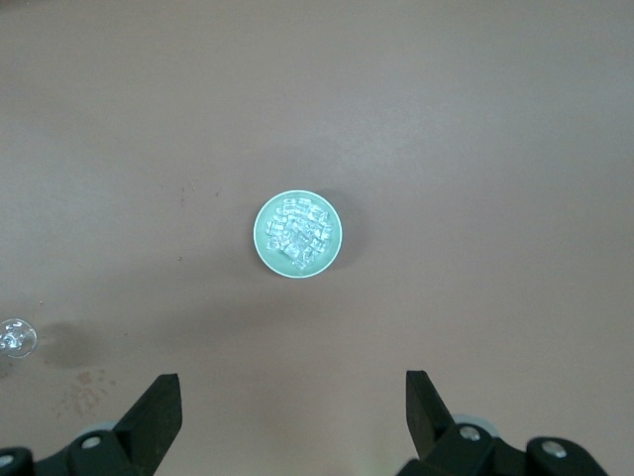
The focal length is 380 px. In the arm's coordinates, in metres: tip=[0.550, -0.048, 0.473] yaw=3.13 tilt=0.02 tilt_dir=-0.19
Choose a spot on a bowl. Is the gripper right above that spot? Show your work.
Bowl: pixel (298, 234)
Going straight down, the gripper lands at: (315, 245)
Gap right in the picture ≈ -0.026 m
Gap up in the picture ≈ 0.018 m
Picture right, in the arm's axes = (cos(yaw), sin(yaw)) = (cos(3.13), sin(3.13)) = (-1.000, 0.012)
Picture up, in the arm's axes = (-sin(yaw), cos(yaw)) = (-0.012, -1.000)
Move = gap right × picture right + gap up × picture up = -0.026 × (-1.000, 0.012) + 0.018 × (-0.012, -1.000) = (0.026, -0.018) m
Goal = tip + move = (0.550, -0.048) + (0.026, -0.018) = (0.576, -0.066) m
Distance to move = √(0.026² + (-0.018)²) = 0.032 m
Lined up (within 0.02 m)? 0.032 ≥ 0.02, so no
